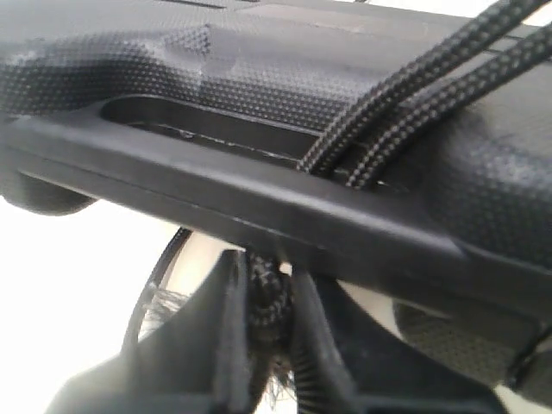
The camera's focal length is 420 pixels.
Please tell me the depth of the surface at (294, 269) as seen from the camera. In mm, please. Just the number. 104
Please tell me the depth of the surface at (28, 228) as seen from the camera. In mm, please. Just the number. 300
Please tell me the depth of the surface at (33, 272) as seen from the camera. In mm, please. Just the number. 283
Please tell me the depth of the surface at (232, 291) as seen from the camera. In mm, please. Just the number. 90
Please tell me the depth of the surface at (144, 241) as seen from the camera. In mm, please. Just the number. 275
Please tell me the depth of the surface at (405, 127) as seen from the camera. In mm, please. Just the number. 97
